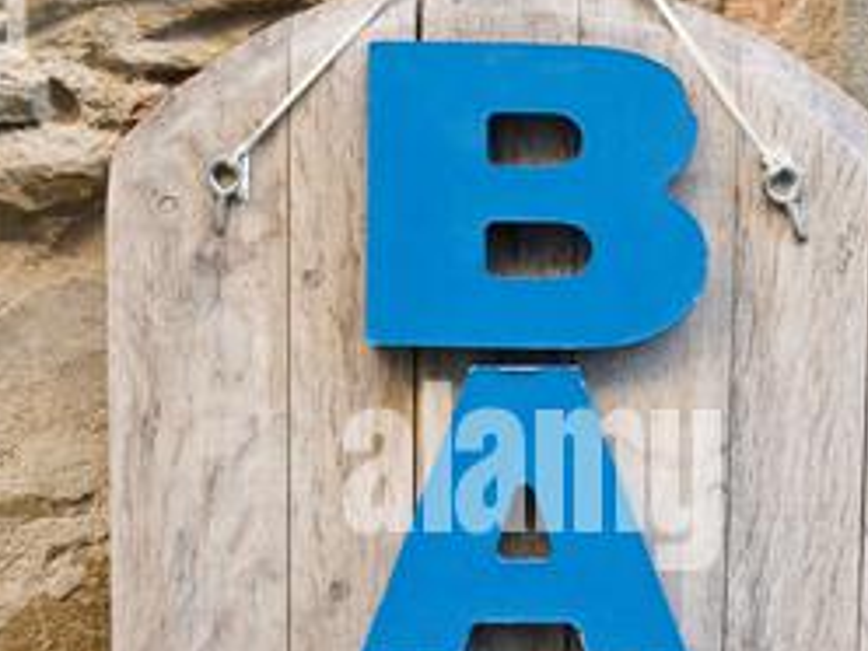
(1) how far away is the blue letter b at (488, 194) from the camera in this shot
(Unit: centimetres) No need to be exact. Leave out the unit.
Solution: 127
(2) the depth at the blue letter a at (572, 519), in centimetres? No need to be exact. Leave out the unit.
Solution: 129
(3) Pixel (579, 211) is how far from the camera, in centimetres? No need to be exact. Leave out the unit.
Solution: 127
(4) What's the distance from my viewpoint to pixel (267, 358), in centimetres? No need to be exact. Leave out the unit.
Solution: 130
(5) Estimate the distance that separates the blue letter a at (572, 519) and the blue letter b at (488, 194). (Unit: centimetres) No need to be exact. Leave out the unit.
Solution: 18
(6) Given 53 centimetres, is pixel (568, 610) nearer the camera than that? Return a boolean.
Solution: false
